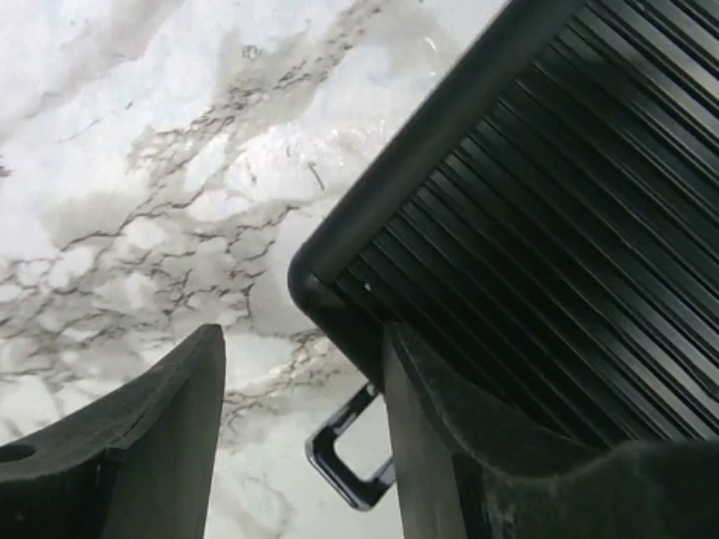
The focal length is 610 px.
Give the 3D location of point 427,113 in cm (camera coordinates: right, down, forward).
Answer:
(1.6, -3.8, 14.6)

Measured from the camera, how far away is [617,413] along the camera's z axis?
140mm

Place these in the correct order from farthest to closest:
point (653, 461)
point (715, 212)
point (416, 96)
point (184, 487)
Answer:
point (416, 96), point (715, 212), point (184, 487), point (653, 461)

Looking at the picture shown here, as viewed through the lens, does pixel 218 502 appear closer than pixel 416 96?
No

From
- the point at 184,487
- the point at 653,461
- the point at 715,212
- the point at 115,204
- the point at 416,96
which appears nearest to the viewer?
the point at 653,461

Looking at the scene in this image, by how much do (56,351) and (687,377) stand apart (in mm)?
267

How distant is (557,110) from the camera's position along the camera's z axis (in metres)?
0.134

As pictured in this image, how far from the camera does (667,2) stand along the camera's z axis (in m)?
0.125

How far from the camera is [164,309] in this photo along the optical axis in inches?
10.20

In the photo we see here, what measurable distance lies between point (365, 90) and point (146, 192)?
10.5 cm

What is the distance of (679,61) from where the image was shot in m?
0.127

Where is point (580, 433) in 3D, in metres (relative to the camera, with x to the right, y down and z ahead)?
(0.051, 0.038, 0.143)

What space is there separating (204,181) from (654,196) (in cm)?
16.6

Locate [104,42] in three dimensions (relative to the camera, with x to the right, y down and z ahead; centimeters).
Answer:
(-10.5, -9.4, 24.3)

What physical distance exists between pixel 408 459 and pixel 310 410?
0.138 meters

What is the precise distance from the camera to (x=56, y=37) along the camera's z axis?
0.824 ft

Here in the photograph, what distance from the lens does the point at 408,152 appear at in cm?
14.7

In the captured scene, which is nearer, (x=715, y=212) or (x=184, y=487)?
(x=184, y=487)

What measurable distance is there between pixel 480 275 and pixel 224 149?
12.9 centimetres

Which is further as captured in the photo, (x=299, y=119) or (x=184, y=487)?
(x=299, y=119)

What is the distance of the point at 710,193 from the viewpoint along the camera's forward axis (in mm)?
129

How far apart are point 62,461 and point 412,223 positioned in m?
0.098

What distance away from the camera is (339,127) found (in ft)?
0.705
